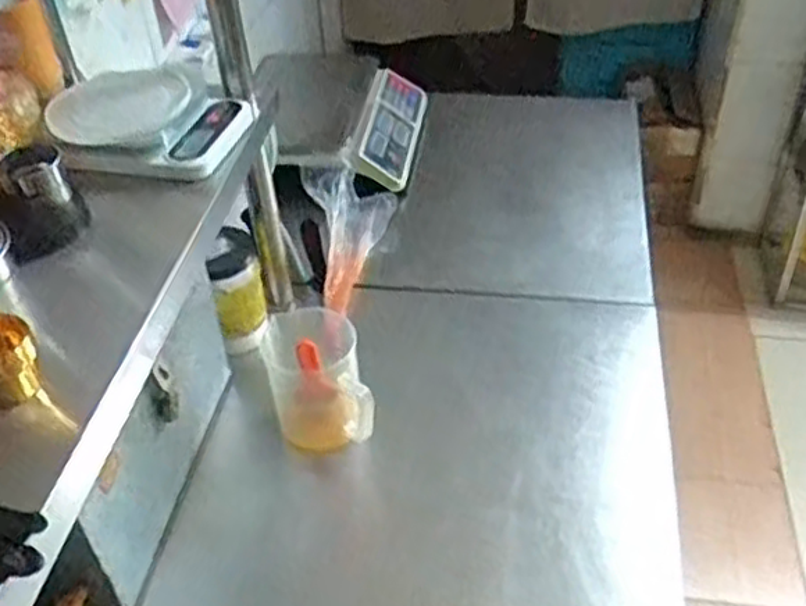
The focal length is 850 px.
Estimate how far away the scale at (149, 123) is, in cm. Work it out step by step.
Edge pixels: (45, 107), (247, 130)
Physical span ≈ 22.2 cm
Span in pixels = √((247 - 45)² + (130 - 107)²) = 203 px
Distance = focal length × physical span / span in pixels = 850 × 22.2 / 203 = 93.0 cm
